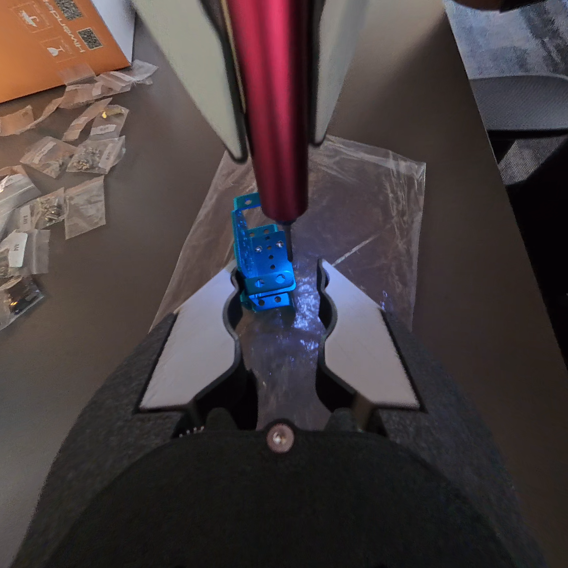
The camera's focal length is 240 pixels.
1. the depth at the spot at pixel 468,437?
2.2 inches
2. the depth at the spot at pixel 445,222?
6.8 inches
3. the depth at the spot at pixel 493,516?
1.7 inches
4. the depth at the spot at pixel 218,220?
7.8 inches
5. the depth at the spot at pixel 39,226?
8.6 inches
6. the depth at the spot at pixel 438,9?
10.0 inches
